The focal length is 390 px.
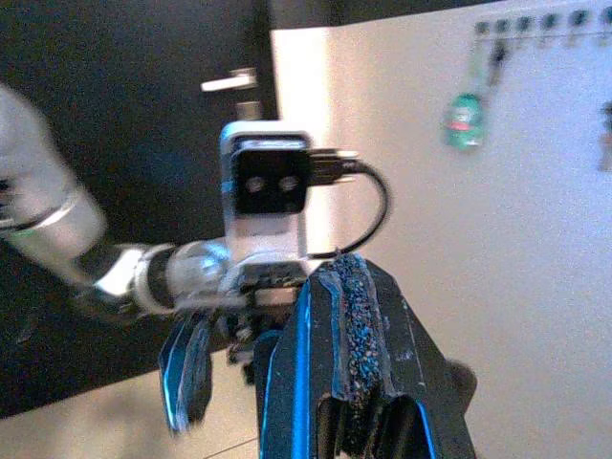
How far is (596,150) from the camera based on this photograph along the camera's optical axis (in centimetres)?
49.3

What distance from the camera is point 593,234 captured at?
512mm

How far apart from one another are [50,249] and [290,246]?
0.204 m

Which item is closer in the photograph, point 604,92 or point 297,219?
point 297,219

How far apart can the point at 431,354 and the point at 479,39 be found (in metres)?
0.715

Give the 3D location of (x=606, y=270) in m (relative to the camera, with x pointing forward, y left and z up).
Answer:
(0.505, -0.395, -0.060)

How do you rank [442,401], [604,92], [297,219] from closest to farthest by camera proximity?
[442,401] → [297,219] → [604,92]

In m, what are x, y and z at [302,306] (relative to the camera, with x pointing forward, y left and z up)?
(0.084, 0.001, -0.018)

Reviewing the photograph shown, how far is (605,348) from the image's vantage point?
52.7cm

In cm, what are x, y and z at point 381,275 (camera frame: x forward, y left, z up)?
(9.2, -1.8, -1.2)

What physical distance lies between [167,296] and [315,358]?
9.96 inches

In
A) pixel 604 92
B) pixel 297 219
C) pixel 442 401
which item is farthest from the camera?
pixel 604 92

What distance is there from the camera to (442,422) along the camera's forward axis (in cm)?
6.2

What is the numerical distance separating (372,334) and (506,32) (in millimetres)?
675

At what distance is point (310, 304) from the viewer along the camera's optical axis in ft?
0.271

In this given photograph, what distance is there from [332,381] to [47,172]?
0.301 metres

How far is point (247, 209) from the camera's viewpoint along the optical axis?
0.216 meters

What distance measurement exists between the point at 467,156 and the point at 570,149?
19.6 cm

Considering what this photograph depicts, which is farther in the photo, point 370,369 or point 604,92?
point 604,92

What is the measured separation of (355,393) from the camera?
67 mm

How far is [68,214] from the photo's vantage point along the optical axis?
11.87 inches

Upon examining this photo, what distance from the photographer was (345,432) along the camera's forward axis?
7.2 cm

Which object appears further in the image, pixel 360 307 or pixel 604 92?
pixel 604 92
